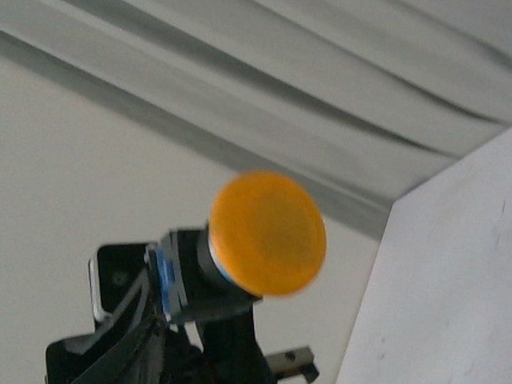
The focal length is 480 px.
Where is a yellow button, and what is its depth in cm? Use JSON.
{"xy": [265, 225], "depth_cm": 14.2}
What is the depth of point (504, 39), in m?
0.511
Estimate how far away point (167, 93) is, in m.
0.818
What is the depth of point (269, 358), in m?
0.266
